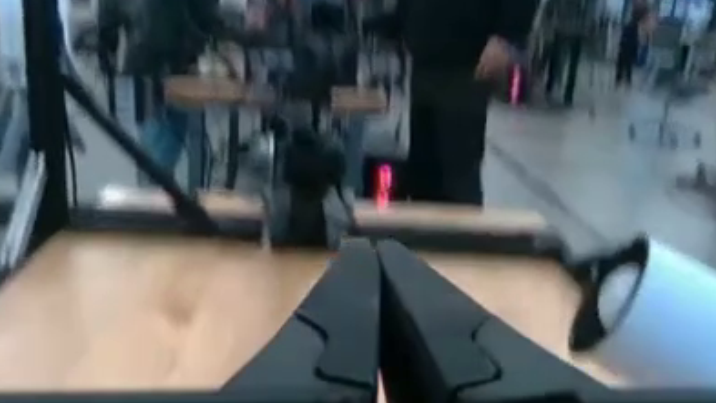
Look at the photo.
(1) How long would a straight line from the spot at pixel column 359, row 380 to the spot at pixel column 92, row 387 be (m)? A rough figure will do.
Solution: I get 0.54 m.
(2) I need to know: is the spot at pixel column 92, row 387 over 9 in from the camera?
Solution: yes
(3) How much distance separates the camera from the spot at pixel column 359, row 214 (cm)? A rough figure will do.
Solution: I'd say 93 cm.
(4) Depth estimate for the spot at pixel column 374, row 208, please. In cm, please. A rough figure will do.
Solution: Maybe 98 cm.
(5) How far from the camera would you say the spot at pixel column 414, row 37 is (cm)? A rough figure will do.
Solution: 166 cm or so.
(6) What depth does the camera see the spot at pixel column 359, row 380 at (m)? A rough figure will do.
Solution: Looks like 0.06 m.
